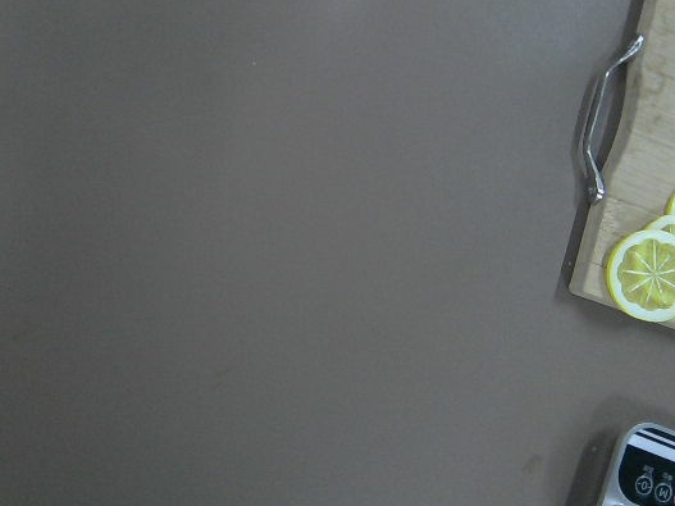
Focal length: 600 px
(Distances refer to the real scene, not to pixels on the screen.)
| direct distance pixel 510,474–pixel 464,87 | 24.9 cm |
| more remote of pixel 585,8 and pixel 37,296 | Pixel 585,8 |
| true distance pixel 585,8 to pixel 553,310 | 20.5 cm |
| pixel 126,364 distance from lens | 34.0 cm |
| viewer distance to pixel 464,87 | 38.5 cm |
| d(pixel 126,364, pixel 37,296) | 6.2 cm |
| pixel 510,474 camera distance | 37.9 cm |
